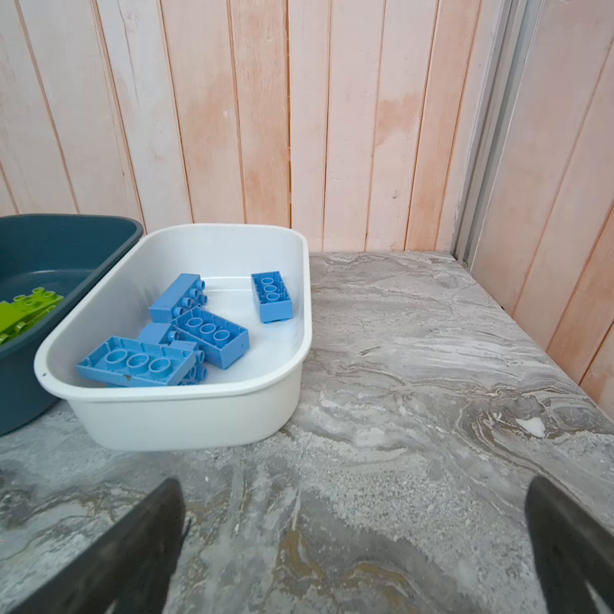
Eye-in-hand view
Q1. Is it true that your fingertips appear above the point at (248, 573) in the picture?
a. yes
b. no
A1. a

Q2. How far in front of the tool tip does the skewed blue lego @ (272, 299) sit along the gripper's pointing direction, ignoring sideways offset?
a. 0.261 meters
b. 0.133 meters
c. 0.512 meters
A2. a

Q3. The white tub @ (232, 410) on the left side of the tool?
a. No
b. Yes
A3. b

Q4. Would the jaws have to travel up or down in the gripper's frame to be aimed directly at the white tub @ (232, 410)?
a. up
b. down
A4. b

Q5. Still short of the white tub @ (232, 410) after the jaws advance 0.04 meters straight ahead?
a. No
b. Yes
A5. b

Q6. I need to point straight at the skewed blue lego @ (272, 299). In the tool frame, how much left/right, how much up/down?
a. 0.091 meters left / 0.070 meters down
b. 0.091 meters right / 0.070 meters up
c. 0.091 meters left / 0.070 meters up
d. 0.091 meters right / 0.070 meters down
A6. a

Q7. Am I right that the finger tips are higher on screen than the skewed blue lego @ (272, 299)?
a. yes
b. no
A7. b

